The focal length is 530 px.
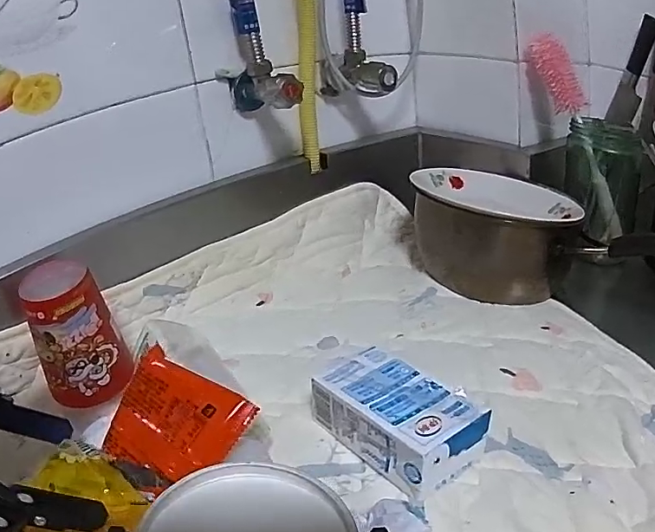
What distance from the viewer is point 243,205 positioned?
0.550 meters

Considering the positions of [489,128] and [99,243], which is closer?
[99,243]

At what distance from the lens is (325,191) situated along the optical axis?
61.9cm

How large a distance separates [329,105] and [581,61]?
394 millimetres

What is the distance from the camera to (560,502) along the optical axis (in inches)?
11.35

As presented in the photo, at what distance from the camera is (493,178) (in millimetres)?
610

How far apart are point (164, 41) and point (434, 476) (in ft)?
1.437

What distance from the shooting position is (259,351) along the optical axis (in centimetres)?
45.4

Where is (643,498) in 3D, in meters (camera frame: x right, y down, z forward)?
(0.214, 0.132, 0.281)

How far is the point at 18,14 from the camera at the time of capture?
0.367m

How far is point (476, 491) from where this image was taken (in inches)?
11.87

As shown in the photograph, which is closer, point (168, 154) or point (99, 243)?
point (99, 243)

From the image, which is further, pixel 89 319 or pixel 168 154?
pixel 168 154

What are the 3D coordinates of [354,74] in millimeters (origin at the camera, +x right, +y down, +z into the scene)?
(36, -219, 579)

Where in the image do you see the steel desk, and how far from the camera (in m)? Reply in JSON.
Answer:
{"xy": [635, 301], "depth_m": 0.525}

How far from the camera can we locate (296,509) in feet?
0.366

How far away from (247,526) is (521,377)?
343 millimetres

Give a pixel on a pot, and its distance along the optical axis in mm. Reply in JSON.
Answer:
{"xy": [496, 241], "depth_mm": 476}

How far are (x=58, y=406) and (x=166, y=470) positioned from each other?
0.185m
